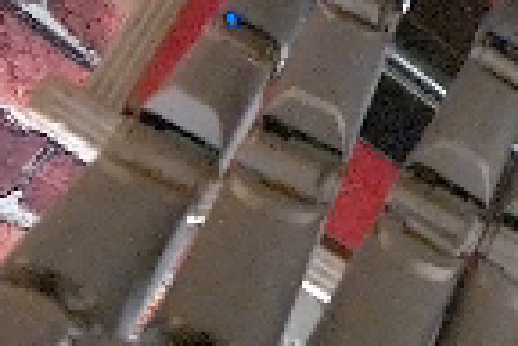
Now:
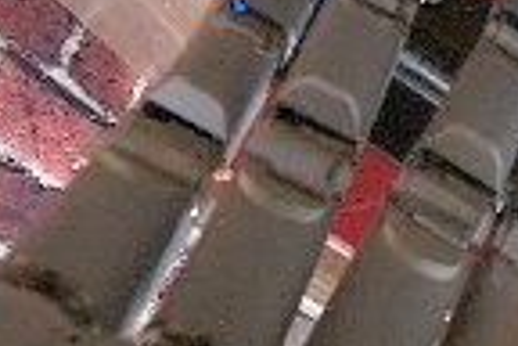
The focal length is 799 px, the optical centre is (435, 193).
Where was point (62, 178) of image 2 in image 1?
[45, 123]
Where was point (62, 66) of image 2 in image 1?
[41, 2]
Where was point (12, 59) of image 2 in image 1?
out of view
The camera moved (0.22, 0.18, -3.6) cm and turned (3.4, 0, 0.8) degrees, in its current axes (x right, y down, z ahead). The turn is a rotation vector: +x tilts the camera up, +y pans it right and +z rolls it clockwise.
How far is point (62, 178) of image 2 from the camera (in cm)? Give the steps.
In image 1: (45, 123)
Lens distortion: small, but non-square pixels can throw off triangulation
Depth ~ 69.7 cm
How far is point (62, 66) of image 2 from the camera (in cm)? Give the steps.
In image 1: (41, 2)
Lens distortion: small, but non-square pixels can throw off triangulation
Depth ~ 66.1 cm
